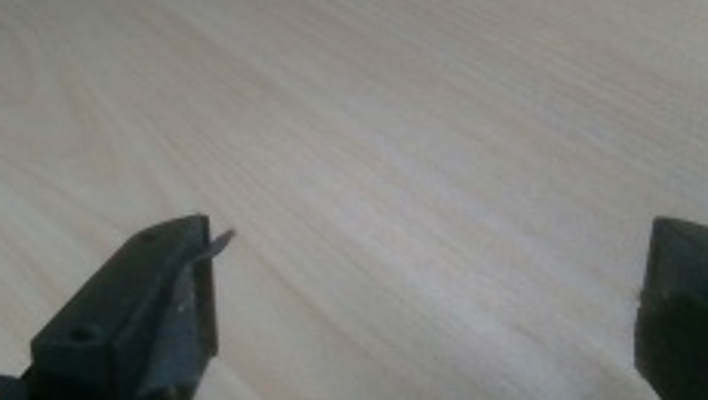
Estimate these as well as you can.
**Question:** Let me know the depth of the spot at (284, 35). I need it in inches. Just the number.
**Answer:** 7

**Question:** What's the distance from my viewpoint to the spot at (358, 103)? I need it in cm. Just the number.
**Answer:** 17

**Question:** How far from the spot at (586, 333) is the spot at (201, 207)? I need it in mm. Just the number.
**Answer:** 91

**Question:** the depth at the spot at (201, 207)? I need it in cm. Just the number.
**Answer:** 16

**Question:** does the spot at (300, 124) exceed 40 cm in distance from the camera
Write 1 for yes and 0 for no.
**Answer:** 0

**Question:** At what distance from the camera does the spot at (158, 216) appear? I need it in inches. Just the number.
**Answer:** 6

